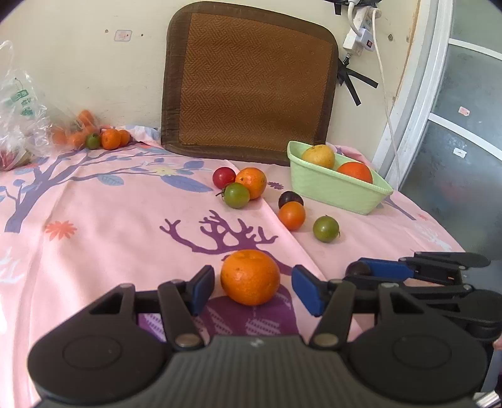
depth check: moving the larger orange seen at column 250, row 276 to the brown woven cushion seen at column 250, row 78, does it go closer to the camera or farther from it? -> farther
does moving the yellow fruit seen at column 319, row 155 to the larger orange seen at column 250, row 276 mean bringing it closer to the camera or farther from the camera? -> closer
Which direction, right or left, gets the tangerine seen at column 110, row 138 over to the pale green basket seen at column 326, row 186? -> right
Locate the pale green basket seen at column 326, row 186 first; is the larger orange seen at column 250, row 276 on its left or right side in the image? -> left
